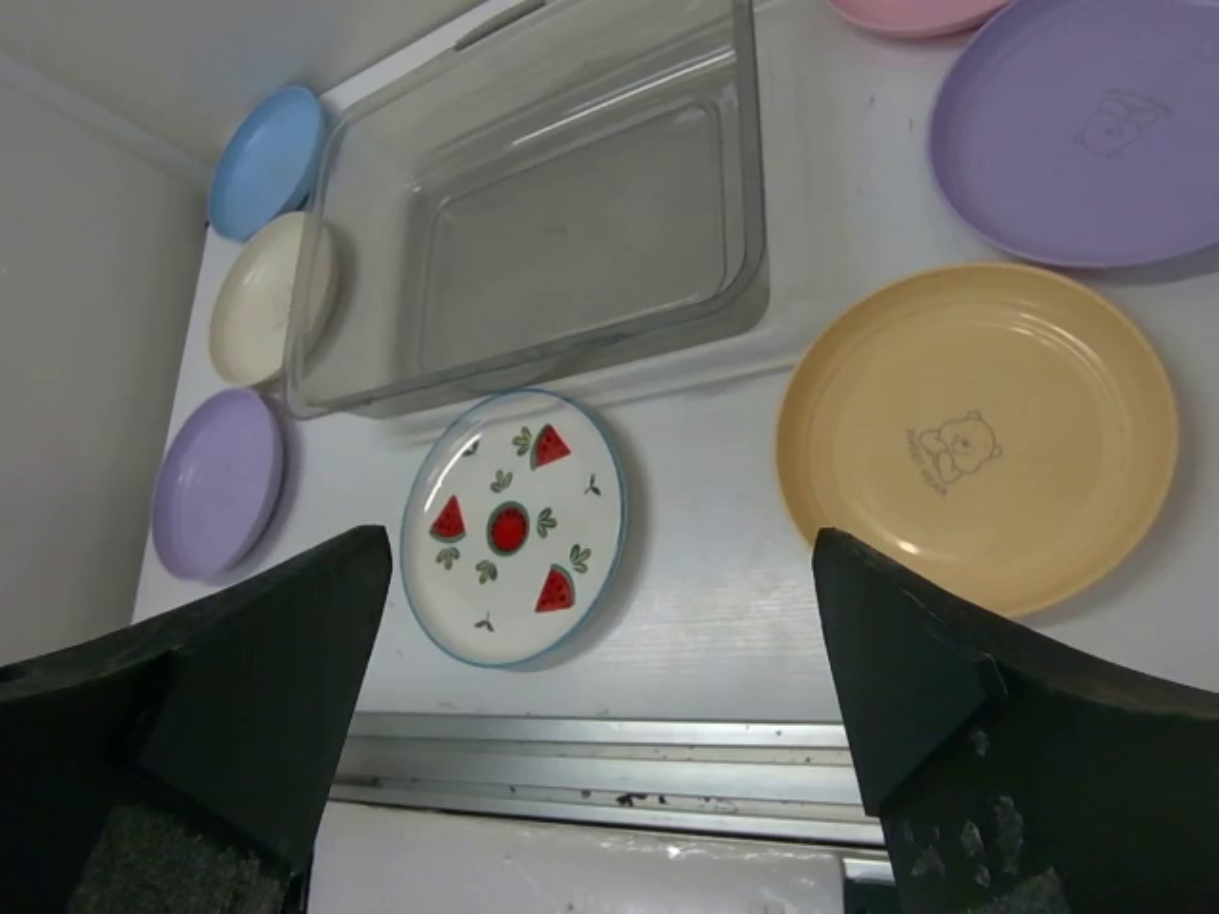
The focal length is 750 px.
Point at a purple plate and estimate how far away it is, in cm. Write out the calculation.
Location: (221, 471)
Edges: (181, 578), (255, 394)
Span in the image = √((255 - 181)² + (578 - 394)²) = 198 px
Actual span ≈ 19.7 cm
Distance from the camera = focal length · actual span / span in the image = 750 · 19.7 / 198 = 74.6 cm
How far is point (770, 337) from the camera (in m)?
0.50
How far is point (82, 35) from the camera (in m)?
0.82
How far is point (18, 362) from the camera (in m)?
0.80
